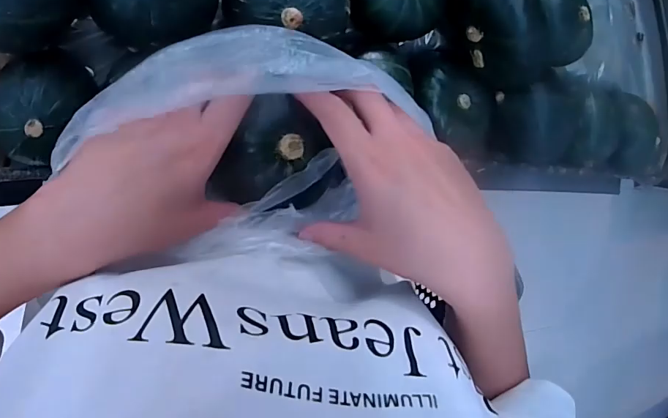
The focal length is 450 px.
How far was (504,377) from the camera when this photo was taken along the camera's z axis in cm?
29.3

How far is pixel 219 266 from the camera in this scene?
236 millimetres

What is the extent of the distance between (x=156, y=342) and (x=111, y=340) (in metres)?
0.020

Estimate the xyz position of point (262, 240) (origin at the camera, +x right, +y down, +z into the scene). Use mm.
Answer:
(-44, 19, 275)

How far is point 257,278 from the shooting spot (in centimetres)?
23.8

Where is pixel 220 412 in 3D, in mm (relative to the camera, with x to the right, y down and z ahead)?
(-39, 74, 148)

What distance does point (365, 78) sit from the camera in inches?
9.87

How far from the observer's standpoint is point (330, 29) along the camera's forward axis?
0.929 feet

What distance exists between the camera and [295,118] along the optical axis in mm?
282

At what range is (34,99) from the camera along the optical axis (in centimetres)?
23.7

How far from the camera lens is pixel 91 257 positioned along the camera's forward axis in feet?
0.669

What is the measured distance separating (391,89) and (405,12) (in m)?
0.094

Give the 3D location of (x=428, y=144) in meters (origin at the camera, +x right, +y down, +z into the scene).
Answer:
(0.054, -0.036, 0.250)

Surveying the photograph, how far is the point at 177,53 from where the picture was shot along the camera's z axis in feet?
0.719
